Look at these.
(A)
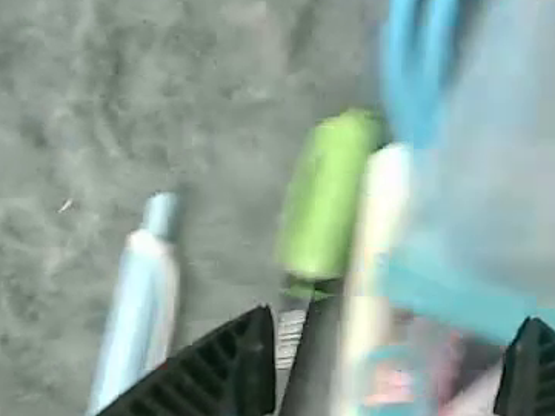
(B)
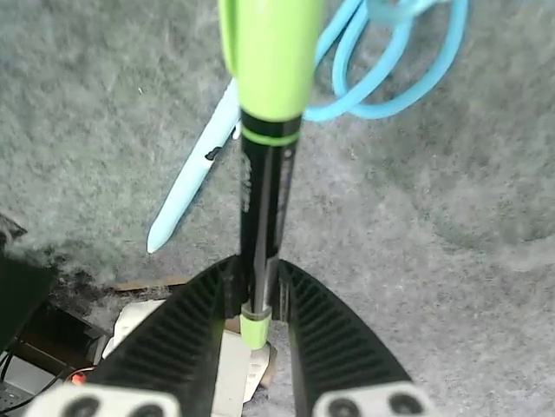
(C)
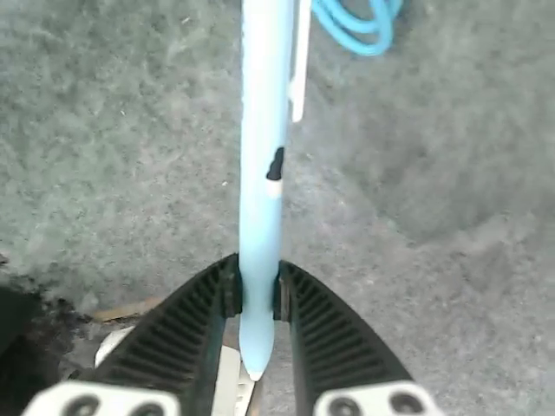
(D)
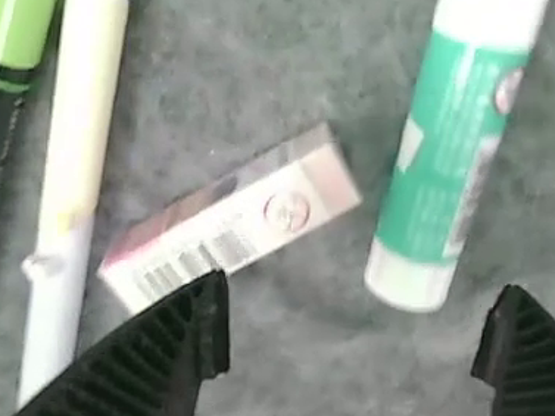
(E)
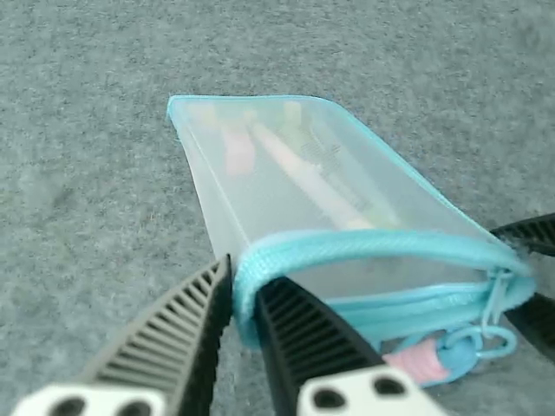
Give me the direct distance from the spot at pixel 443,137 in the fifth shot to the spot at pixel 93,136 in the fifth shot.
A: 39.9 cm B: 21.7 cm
B
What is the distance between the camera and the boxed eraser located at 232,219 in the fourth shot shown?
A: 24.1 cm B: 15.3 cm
B
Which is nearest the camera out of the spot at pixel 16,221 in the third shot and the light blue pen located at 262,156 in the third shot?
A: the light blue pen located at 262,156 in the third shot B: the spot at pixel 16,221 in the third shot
A
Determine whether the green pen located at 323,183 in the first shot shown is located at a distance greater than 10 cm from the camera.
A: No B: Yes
B
